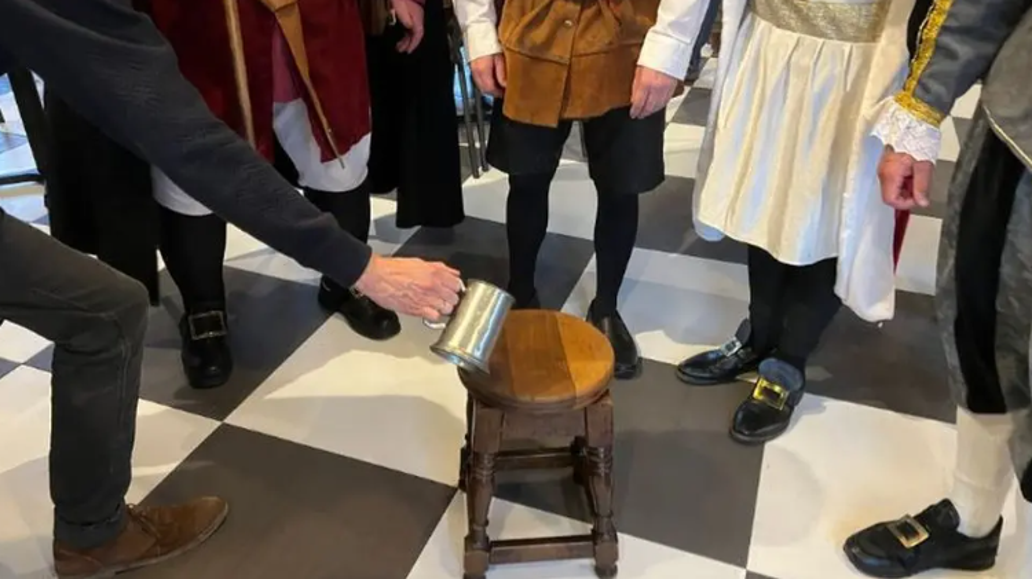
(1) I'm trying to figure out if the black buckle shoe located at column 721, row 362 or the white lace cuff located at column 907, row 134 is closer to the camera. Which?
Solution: The white lace cuff
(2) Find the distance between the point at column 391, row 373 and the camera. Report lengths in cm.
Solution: 368.0 cm
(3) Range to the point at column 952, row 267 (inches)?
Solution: 108.6 in
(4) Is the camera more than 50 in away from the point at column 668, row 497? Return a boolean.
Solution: True
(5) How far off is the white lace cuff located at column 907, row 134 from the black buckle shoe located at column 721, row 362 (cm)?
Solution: 101.8 cm
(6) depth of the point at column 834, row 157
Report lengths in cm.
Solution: 316.2 cm
